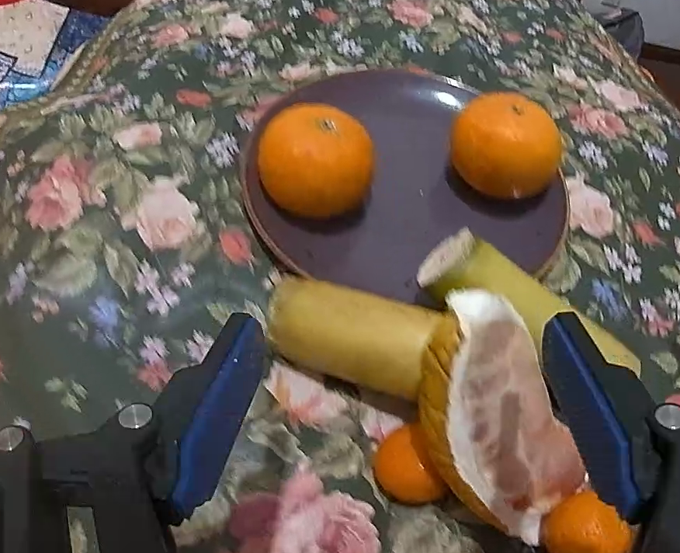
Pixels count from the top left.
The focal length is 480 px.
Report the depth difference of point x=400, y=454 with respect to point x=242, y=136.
-12.3 centimeters.
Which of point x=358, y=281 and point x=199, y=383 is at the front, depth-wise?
Point x=199, y=383.
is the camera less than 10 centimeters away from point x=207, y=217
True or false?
False.
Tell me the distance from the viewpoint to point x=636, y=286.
24.3 centimeters.
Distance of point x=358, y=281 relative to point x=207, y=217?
9.0 centimeters.
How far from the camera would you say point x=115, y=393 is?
18.9 centimeters.
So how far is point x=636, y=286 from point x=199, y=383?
25.1 centimeters.
